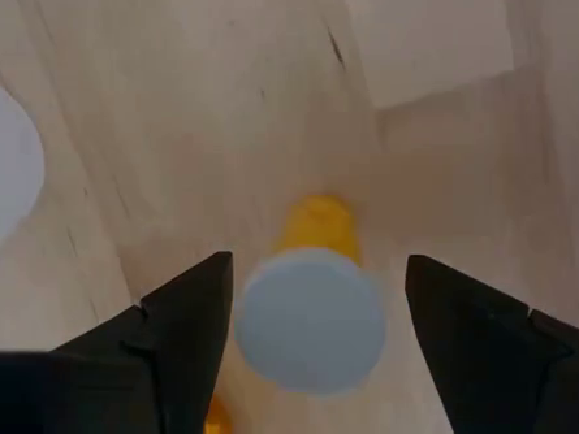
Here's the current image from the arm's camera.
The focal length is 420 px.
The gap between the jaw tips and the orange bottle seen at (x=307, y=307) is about 33 millimeters.
